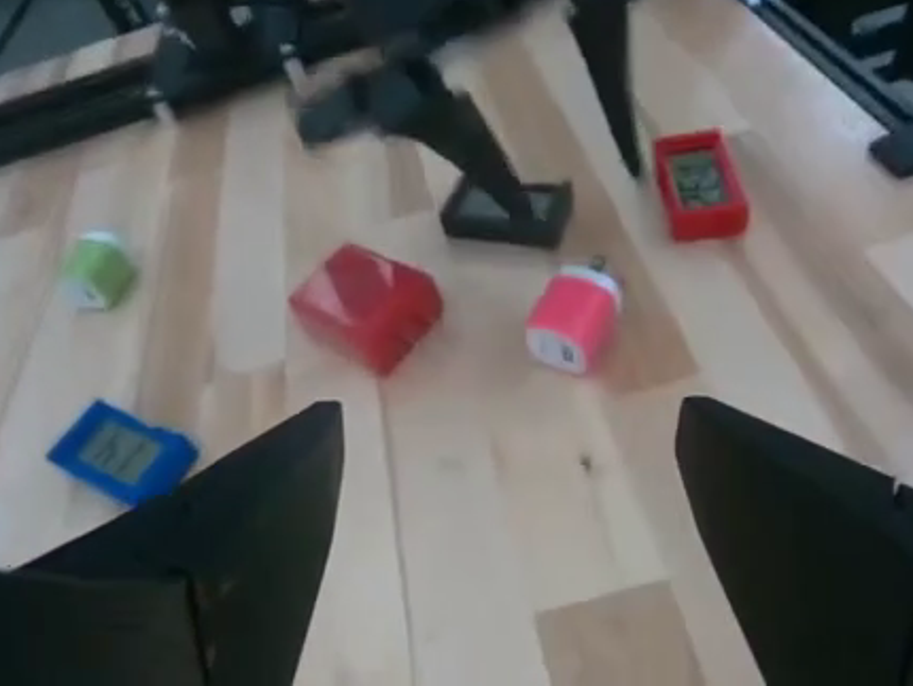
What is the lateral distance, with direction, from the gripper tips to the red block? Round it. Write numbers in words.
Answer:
left: five centimetres
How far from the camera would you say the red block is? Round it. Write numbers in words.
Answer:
thirty-one centimetres
